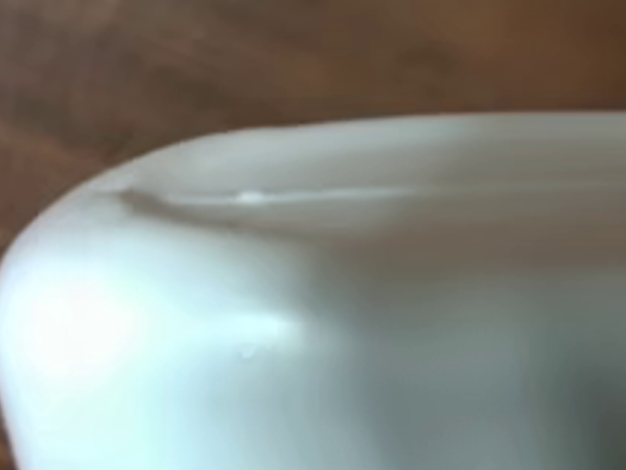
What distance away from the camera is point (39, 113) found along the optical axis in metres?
0.121

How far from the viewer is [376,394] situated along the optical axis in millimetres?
50

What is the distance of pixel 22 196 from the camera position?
0.126m

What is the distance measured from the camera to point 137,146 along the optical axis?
0.121 metres

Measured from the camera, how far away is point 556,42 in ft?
0.358

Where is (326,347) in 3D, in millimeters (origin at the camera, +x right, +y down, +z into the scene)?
(1, 6, 50)

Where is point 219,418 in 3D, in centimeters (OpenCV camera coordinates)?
(-0.5, 1.0, 5.3)

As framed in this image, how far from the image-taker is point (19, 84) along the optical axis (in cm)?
12.1

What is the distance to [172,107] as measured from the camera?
11.9cm

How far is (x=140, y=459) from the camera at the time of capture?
2.19 inches

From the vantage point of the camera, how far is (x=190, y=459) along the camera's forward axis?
5.4 cm

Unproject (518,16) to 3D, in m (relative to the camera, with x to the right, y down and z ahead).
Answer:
(0.024, -0.025, 0.109)
